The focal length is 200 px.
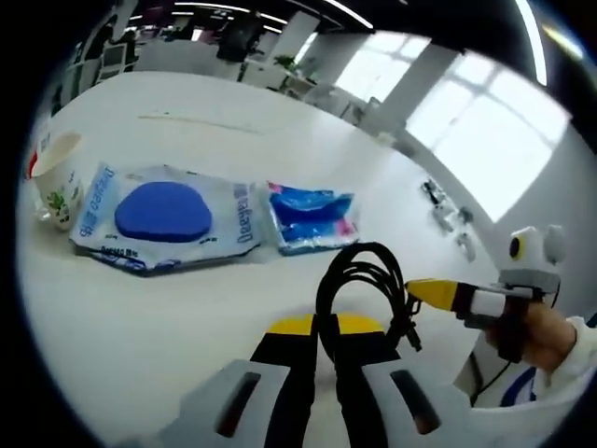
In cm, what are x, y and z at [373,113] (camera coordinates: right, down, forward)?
(36.6, -77.6, 112.1)

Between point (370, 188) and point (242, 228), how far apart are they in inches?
14.49

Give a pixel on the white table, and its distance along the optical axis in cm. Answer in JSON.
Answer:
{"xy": [187, 327], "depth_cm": 11.5}

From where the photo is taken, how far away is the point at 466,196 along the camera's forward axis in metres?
1.707

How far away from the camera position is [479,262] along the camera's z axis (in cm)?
71.7

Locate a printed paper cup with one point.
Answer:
(58,182)

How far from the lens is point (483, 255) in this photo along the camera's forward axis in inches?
35.43

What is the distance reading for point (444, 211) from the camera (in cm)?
65.7

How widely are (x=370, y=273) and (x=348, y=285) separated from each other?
7.0 centimetres

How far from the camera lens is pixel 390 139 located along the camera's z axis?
1.093 metres

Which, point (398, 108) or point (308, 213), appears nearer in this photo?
point (308, 213)

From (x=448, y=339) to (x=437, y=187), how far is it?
1.126m

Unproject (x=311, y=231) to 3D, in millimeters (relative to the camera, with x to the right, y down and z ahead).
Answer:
(-9, 1, 249)

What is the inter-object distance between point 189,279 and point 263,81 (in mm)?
3124

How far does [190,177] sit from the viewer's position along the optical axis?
0.634 ft

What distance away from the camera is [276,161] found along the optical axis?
33.5 cm

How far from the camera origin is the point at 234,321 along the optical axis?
0.462 feet

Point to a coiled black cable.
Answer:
(359,275)

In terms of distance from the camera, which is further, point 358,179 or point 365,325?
point 358,179
